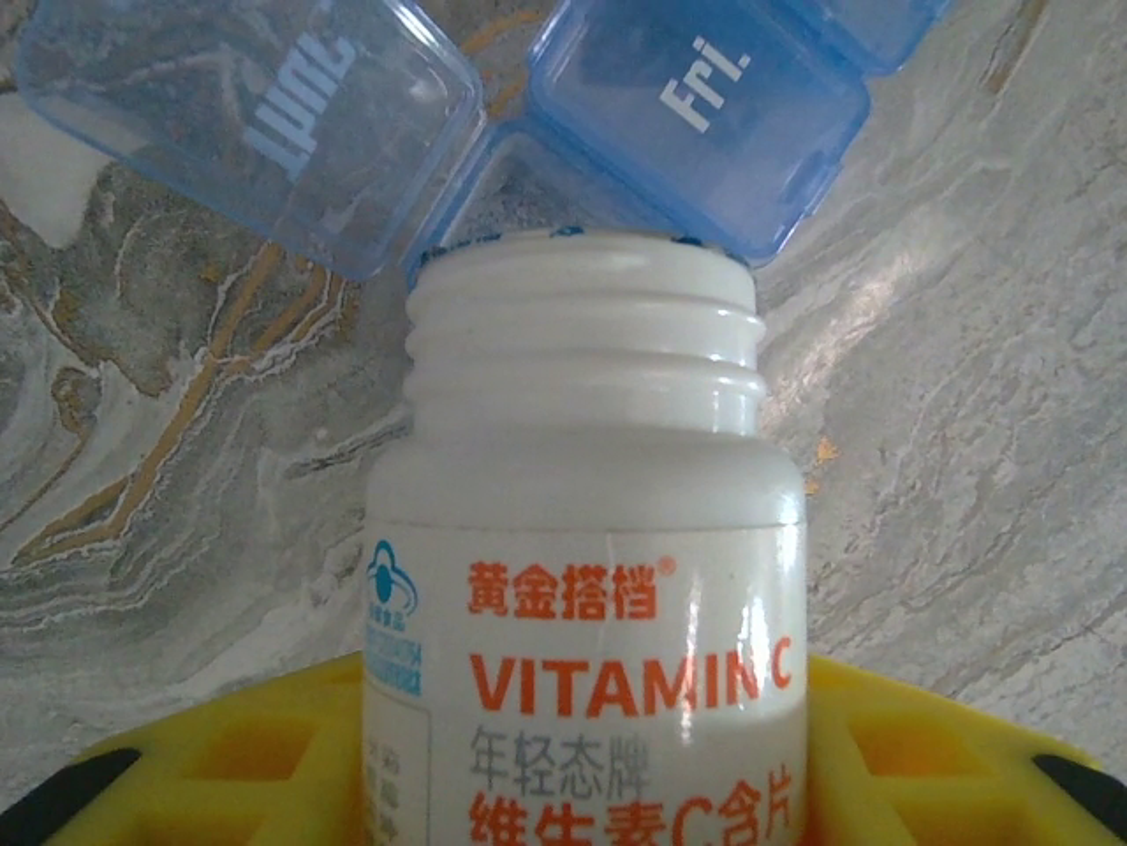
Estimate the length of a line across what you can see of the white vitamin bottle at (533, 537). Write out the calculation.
Physical size ≈ 4.0 cm
Edge pixels: (367, 537), (803, 537)
Apparent size = 803 - 367 = 436 px
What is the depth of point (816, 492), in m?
0.126
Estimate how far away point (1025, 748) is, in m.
0.064
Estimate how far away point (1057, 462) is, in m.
0.133
